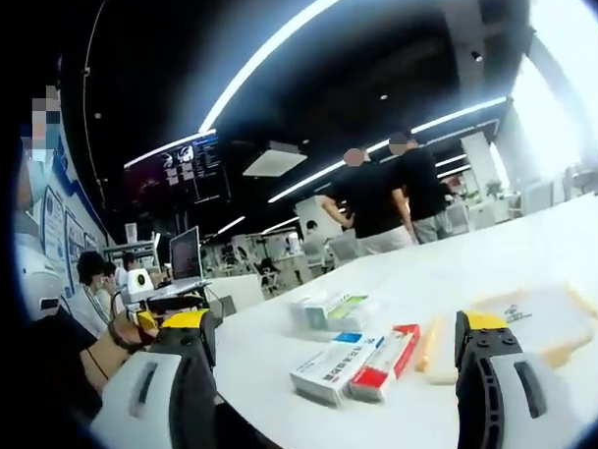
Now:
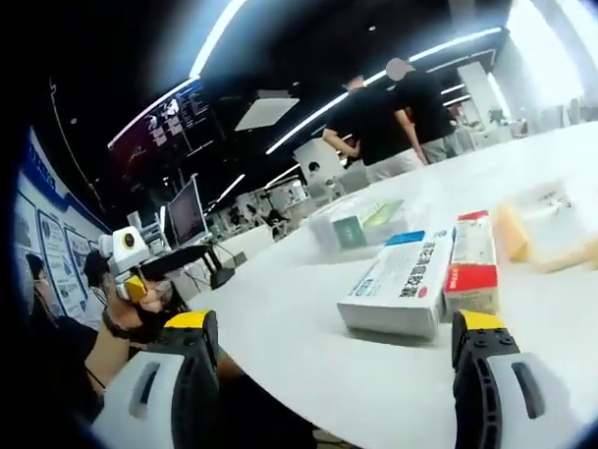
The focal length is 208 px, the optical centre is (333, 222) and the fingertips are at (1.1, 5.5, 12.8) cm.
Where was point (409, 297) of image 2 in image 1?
[327, 380]
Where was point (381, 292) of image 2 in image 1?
[314, 373]
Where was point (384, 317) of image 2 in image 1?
[314, 388]
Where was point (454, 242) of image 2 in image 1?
[376, 349]
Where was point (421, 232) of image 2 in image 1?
[359, 335]
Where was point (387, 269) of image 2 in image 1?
[326, 359]
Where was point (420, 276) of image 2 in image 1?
[340, 369]
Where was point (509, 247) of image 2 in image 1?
[417, 359]
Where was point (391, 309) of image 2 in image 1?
[317, 385]
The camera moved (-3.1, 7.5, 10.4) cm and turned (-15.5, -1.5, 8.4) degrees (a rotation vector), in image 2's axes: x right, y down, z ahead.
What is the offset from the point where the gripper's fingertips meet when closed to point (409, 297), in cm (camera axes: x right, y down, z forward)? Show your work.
Same point in image 1: (327, 380)
Lens distortion: significant, but it mostly cancels in the depth
Without the rotation = (327, 380) rotated by (15.5, 1.5, -8.4) degrees = (349, 304)
Parallax in x = 349 - 409 = -60 px
Pixels from centre = 349 - 333 = 16 px
Depth = (focal length * move right - pixels from centre * move ahead) / parallax = (208 * (-3.1) - 16 * 10.4) / (-60) = (-644.8 - 166.4) / (-60) = -811.2 / (-60) = 13.5 cm
Right of the camera ≈ 5.5 cm
Down from the camera ≈ 5.4 cm
From the fingertips = (right, down, depth) - fingertips = (5.5, 5.4, 13.5) - (1.1, 5.5, 12.8) = (4.4, -0.1, 0.7) cm
Between the fingers? maybe
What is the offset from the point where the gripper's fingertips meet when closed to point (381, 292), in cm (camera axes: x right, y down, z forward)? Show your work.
Same point in image 1: (314, 373)
Lens distortion: significant, but it mostly cancels in the depth
Without the rotation = (314, 373) rotated by (15.5, 1.5, -8.4) degrees = (337, 300)
Parallax in x = 337 - 381 = -44 px
Pixels from centre = 337 - 333 = 4 px
Depth = (focal length * move right - pixels from centre * move ahead) / parallax = (208 * (-3.1) - 4 * 10.4) / (-44) = (-644.8 - 41.6) / (-44) = -686.4 / (-44) = 15.6 cm
Right of the camera ≈ 3.8 cm
Down from the camera ≈ 5.6 cm
From the fingertips = (right, down, depth) - fingertips = (3.8, 5.6, 15.6) - (1.1, 5.5, 12.8) = (2.7, 0.1, 2.8) cm
Between the fingers? no
